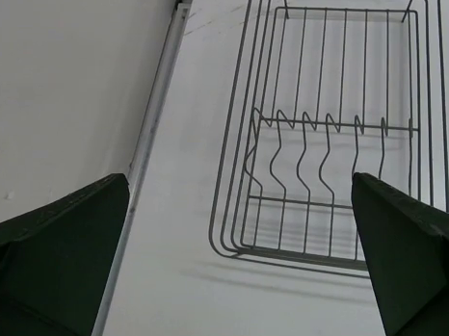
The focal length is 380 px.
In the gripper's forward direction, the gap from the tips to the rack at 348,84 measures 31.9cm.
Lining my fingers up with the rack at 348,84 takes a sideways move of 14.5cm right.
